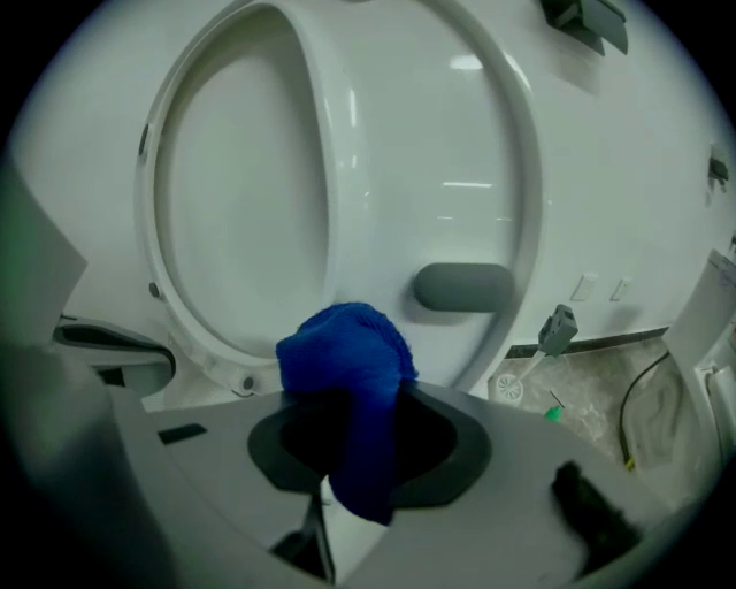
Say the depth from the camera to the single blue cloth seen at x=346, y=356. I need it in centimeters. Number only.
8.9
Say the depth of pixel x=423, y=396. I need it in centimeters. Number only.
7.6
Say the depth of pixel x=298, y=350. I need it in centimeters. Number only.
8.9
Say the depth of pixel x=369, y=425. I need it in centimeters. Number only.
8.1
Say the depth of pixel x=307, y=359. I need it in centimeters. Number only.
8.7
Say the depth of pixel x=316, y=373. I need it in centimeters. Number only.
8.6
